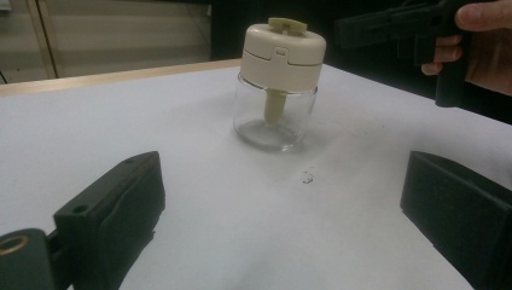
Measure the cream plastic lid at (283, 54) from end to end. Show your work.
Actual size ≈ 7.1 cm
Edge pixels: (244, 48), (321, 60)
Apparent size = sqrt((321 - 244)^2 + (60 - 48)^2) = 78 px
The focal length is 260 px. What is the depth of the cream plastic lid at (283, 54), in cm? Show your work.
Depth = focal length * actual size / apparent size = 260 * 7.1 / 78 = 23.7 cm
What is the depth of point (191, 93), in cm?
38.6
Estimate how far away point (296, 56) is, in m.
0.23
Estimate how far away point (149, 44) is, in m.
1.55
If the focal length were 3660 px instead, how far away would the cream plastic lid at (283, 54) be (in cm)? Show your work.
Depth = focal length * actual size / apparent size = 3660 * 7.1 / 78 = 333.2 cm
